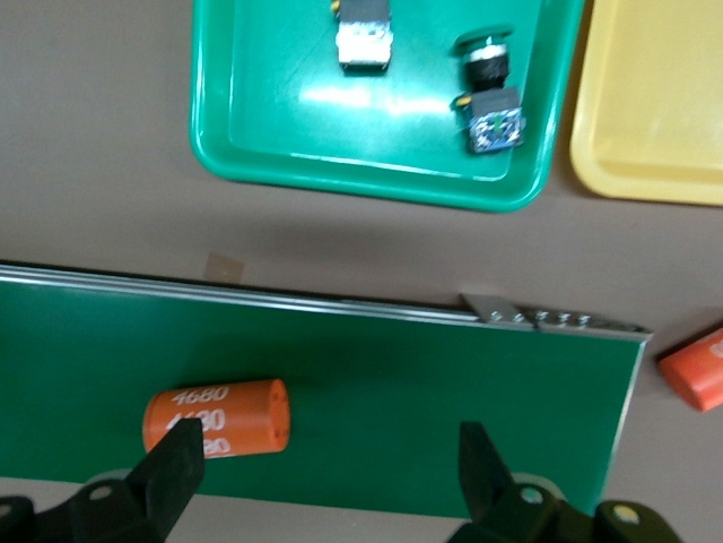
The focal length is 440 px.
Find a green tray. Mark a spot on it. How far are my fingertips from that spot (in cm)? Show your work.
Where the fingertips would meet: pixel (335, 432), depth ~ 16.4 cm
Green tray: pixel (279, 118), depth ~ 32.0 cm
Forward = object depth - fingertip depth = 32.0 - 16.4 = 15.6 cm
Right of the fingertips ~ -5.1 cm
Down from the fingertips ~ -17.3 cm
Distance = sqrt(forward**2 + right**2 + down**2) = sqrt(15.6**2 + (-5.1)**2 + (-17.3)**2) = 23.8 cm
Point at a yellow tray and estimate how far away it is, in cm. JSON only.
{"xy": [649, 115], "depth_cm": 31.6}
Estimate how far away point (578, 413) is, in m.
0.30
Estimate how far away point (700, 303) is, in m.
0.35
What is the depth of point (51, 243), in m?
0.34
